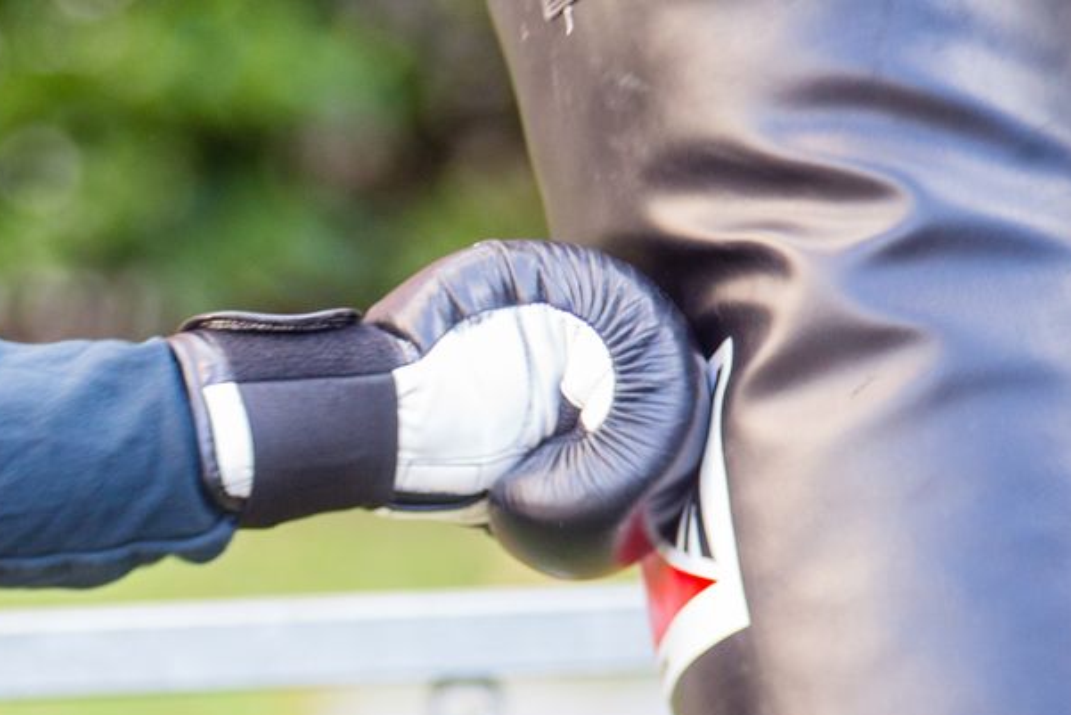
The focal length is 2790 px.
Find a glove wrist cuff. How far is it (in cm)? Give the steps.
Pixel: (291, 410)
Edges: (182, 332), (391, 485)
Apparent span = sqrt((391 - 182)^2 + (485 - 332)^2) = 259 px
True span: about 13.9 cm
Depth = focal length * true span / apparent span = 2790 * 13.9 / 259 = 149.7 cm
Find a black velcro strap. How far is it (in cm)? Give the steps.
Pixel: (319, 444)
Edges: (241, 519), (394, 394)
Apparent span = sqrt((394 - 241)^2 + (519 - 394)^2) = 198 px
True span: about 10.6 cm
Depth = focal length * true span / apparent span = 2790 * 10.6 / 198 = 149.4 cm
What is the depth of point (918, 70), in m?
1.478
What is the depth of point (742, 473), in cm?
149.2
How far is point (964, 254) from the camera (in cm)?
146.1
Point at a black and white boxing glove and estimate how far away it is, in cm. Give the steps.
Pixel: (464, 407)
Edges: (191, 402), (704, 407)
Apparent span = sqrt((704 - 191)^2 + (407 - 402)^2) = 513 px
True span: about 27.9 cm
Depth = focal length * true span / apparent span = 2790 * 27.9 / 513 = 151.7 cm
